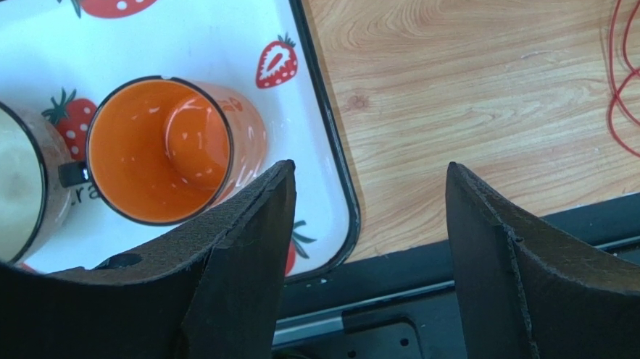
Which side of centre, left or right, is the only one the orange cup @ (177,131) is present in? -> left
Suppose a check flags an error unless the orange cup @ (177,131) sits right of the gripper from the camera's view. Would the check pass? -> no
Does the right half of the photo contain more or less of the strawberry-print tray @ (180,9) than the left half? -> less
